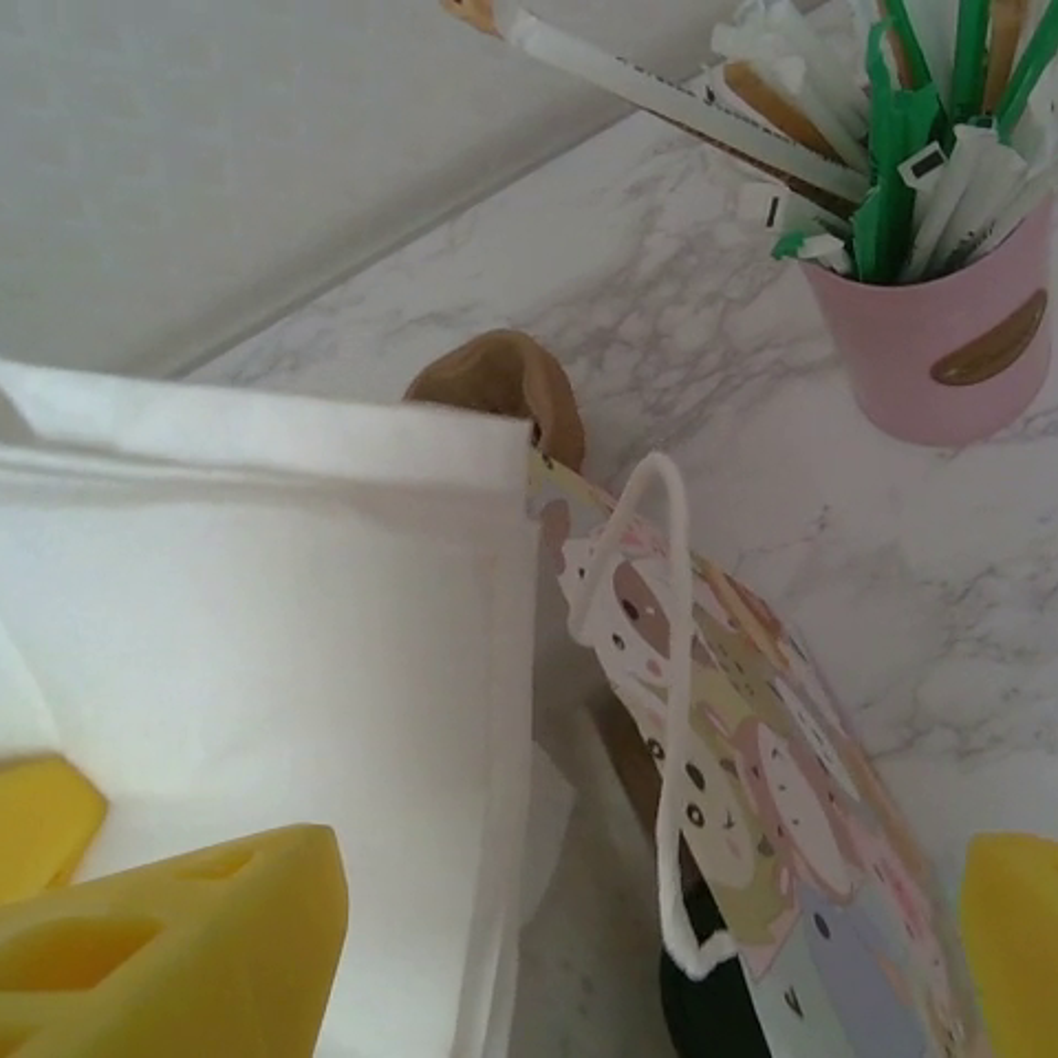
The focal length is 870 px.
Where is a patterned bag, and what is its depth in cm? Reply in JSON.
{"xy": [807, 821], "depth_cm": 23.7}
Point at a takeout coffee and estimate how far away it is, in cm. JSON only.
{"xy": [699, 1019], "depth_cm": 30.1}
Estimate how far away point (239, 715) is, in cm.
13.0
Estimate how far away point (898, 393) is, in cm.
41.7
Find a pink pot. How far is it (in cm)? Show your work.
Pixel: (946, 331)
Endpoints: (845, 365), (1045, 311)
Span in the image = √((1045 - 845)² + (365 - 311)²) = 207 px
True span ≈ 9.1 cm
Distance from the camera = focal length · true span / span in the image = 870 · 9.1 / 207 = 38.2 cm
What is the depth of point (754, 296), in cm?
53.9
